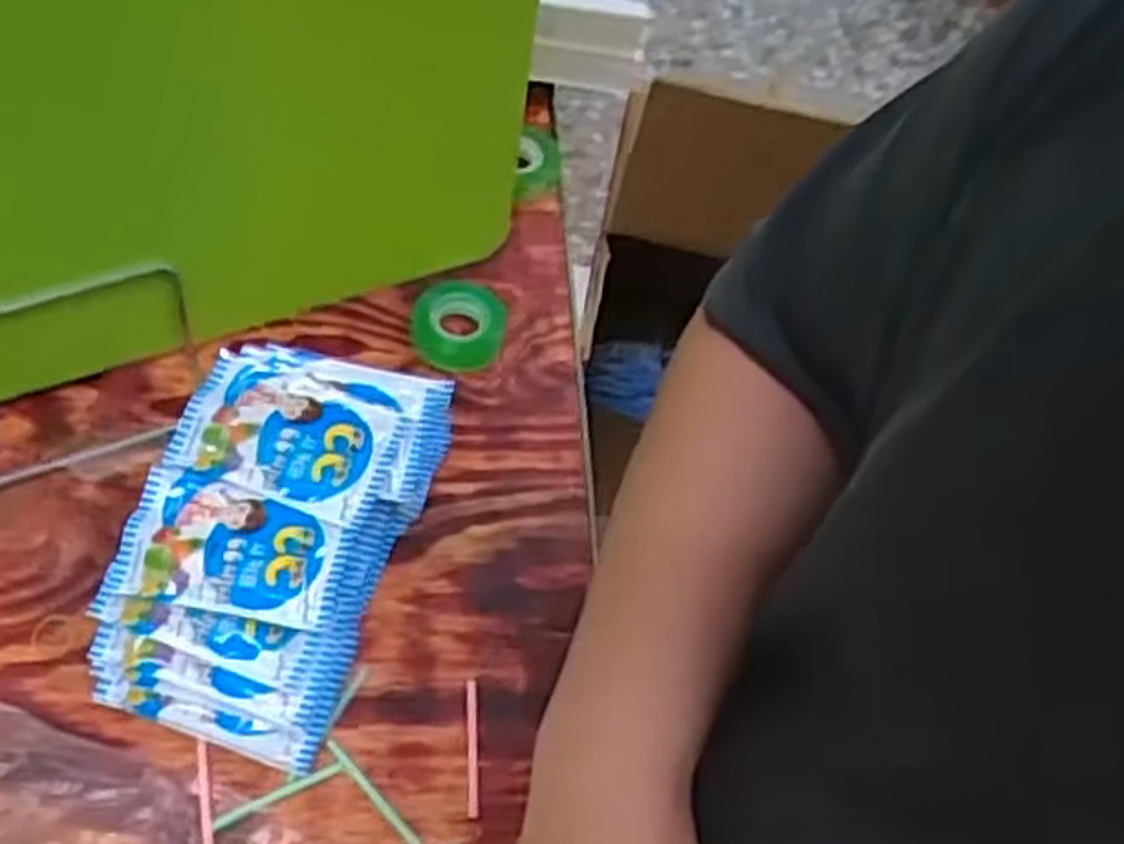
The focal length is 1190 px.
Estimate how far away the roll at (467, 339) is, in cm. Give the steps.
Edges: (409, 325), (507, 325)
Physical size ≈ 5.5 cm
Size in pixels = 507 - 409 = 98 px
Distance = focal length × physical size / size in pixels = 1190 × 5.5 / 98 = 66.8 cm
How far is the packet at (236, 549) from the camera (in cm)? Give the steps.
Edges: (122, 529), (364, 573)
Physical size ≈ 11.1 cm
Size in pixels = √((364 - 122)² + (573 - 529)²) = 246 px
Distance = focal length × physical size / size in pixels = 1190 × 11.1 / 246 = 53.7 cm
